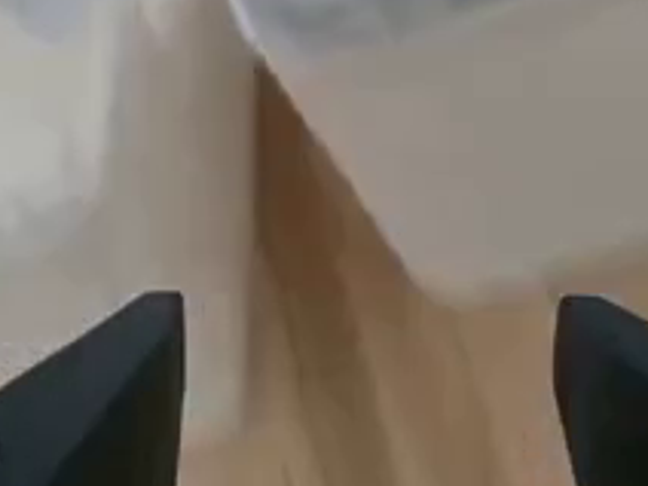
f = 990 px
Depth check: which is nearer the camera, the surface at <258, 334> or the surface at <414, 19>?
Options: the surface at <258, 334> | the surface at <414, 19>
the surface at <414, 19>
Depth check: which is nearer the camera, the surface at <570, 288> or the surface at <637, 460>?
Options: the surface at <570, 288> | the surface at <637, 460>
the surface at <637, 460>
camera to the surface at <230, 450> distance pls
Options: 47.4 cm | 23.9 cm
47.4 cm
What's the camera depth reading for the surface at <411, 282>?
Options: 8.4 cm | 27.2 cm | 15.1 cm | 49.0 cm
49.0 cm
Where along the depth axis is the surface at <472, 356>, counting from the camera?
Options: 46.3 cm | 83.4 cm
46.3 cm
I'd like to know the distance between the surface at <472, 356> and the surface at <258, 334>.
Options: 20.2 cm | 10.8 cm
10.8 cm
